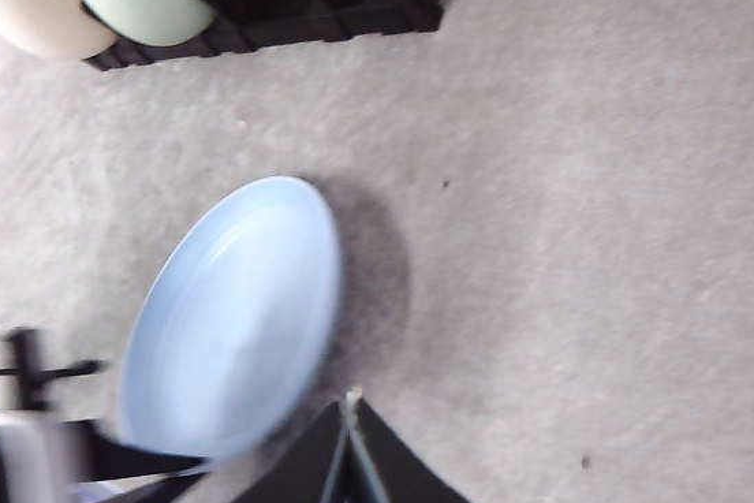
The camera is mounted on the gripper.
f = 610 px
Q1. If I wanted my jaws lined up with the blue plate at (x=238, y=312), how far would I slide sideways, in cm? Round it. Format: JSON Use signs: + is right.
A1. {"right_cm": -8}

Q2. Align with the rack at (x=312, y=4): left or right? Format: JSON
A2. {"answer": "left"}

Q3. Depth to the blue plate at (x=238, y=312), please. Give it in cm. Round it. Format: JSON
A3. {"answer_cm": 43}

